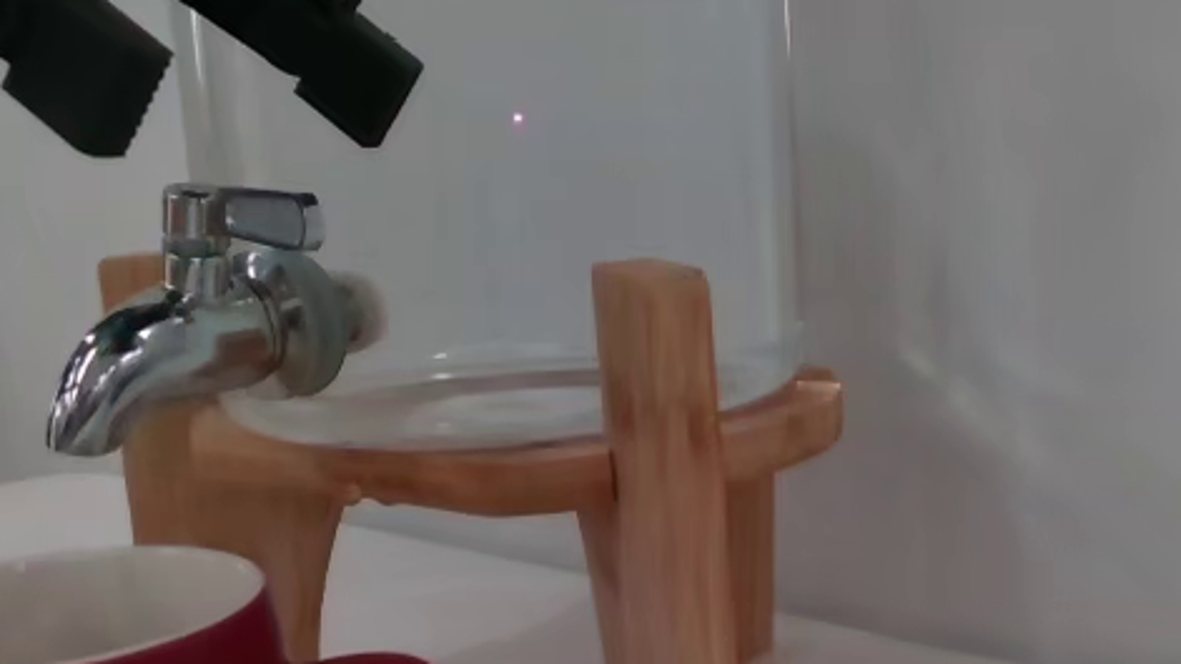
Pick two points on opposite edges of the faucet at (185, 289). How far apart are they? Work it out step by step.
Physical size ≈ 4.0 cm
Edges: (163, 209), (215, 392)
Apparent size = √((215 − 163)² + (392 − 209)²) = 190 px
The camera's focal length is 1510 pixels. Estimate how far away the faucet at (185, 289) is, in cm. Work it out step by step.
Depth = focal length × physical size ÷ apparent size = 1510 × 4.0 ÷ 190 = 31.8 cm
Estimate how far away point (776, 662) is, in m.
0.503
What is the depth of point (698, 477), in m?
0.311
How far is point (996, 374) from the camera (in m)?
0.480
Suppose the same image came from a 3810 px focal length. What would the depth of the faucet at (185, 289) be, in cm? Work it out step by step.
Depth = focal length × physical size ÷ apparent size = 3810 × 4.0 ÷ 190 = 80.2 cm
